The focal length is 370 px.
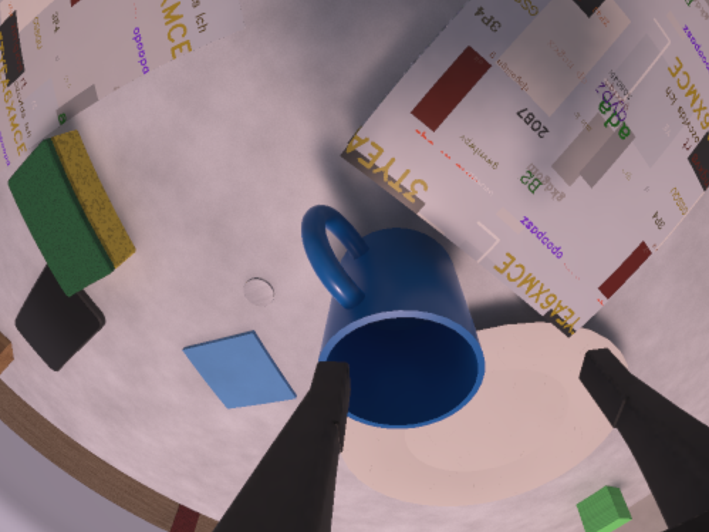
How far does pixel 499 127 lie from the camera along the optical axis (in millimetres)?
137

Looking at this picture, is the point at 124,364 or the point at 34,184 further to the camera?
the point at 124,364

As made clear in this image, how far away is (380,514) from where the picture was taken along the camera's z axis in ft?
1.195

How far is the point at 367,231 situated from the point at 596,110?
5.19 inches

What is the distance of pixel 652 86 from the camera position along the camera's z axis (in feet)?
0.383

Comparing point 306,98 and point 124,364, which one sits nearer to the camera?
point 306,98

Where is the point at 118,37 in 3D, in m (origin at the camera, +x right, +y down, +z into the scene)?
(-0.139, -0.127, 0.154)

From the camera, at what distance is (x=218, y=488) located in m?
0.365

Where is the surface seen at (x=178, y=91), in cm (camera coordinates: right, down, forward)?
(-9.7, -9.2, 17.0)

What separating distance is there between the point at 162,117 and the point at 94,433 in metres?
0.397

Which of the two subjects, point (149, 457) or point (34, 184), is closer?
point (34, 184)

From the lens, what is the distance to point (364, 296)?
0.145 m

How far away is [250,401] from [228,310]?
0.085 m

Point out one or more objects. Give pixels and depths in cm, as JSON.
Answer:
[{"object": "plate", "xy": [496, 428], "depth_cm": 27.1}, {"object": "tile", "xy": [240, 370], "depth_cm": 25.5}, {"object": "sponge", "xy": [70, 212], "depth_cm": 17.3}, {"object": "book", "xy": [577, 104], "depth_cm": 12.8}, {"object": "coin", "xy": [259, 292], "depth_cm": 22.3}, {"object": "phone", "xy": [57, 320], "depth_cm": 24.9}]

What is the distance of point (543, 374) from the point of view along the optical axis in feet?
0.787

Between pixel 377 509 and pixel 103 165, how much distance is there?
16.47 inches

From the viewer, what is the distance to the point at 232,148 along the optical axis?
18.4cm

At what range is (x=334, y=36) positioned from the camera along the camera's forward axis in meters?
0.154
